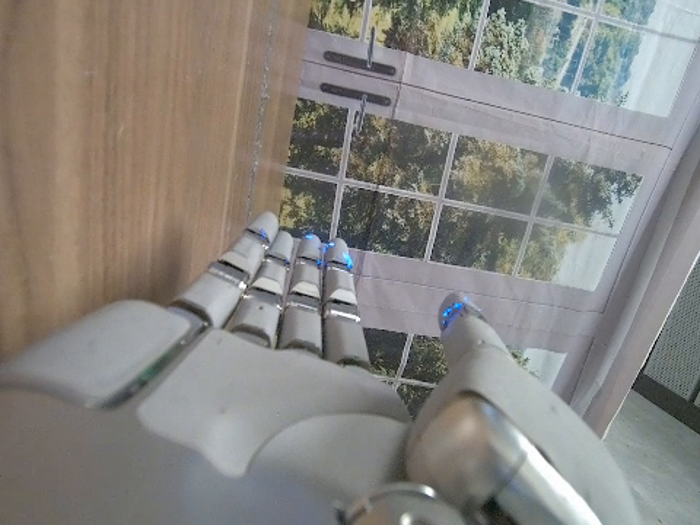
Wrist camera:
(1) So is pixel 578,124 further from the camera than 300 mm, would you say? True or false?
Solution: true
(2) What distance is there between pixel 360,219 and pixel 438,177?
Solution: 166 mm
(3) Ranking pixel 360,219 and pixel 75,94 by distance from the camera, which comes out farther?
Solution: pixel 360,219
